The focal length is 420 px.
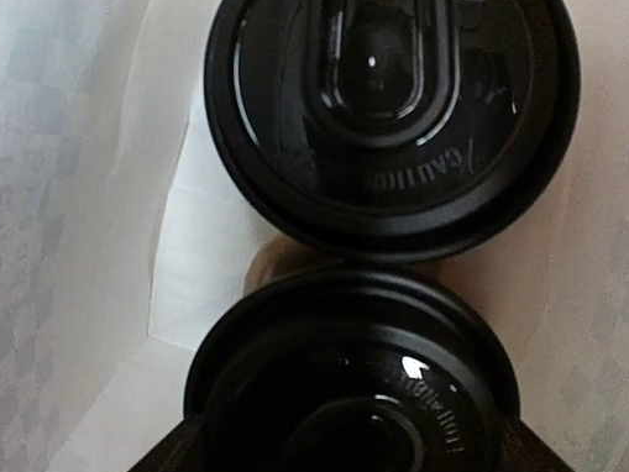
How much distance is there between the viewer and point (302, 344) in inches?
3.12

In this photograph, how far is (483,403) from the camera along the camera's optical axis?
74mm

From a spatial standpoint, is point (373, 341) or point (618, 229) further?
point (618, 229)

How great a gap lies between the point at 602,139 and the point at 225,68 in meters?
0.159

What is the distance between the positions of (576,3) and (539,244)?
0.379ft

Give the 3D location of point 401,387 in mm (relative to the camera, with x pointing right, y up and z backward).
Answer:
(17, -30, -76)

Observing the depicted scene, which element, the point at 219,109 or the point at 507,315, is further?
the point at 507,315

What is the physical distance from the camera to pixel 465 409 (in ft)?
0.243

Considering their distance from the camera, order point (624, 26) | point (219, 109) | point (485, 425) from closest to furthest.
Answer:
1. point (485, 425)
2. point (219, 109)
3. point (624, 26)

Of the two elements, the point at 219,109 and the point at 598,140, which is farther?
the point at 598,140

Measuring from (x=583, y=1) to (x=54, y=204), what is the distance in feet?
0.775

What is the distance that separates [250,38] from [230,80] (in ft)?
0.038

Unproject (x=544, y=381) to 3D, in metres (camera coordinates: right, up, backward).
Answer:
(0.114, -0.074, -0.179)

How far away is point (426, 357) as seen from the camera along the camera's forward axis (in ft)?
0.249

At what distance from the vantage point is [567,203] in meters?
0.162

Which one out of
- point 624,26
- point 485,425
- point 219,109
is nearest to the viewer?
point 485,425

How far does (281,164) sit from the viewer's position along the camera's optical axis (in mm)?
93

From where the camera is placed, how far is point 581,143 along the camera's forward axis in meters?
0.155

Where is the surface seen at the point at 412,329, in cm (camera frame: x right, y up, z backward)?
(1.9, -1.8, -7.8)

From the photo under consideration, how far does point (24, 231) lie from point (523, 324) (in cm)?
21.5

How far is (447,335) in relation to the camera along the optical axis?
7.9cm

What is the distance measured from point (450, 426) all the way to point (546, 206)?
0.132 meters

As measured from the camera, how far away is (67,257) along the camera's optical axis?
14.5 centimetres
